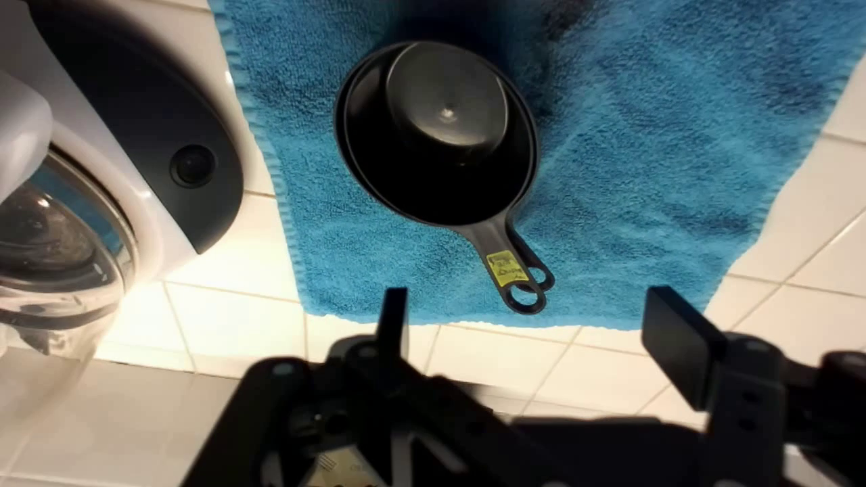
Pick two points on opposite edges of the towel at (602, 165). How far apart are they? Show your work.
Actual span ≈ 29.0 cm
Edge pixels: (267, 165), (800, 165)
Span in pixels = 800 - 267 = 533 px
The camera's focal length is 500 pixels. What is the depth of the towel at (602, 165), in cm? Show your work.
Distance = focal length × actual span / span in pixels = 500 × 29.0 / 533 = 27.2 cm
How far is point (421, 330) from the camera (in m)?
0.409
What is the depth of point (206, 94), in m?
0.261
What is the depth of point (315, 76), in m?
0.245
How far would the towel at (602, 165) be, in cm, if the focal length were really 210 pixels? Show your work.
Distance = focal length × actual span / span in pixels = 210 × 29.0 / 533 = 11.4 cm
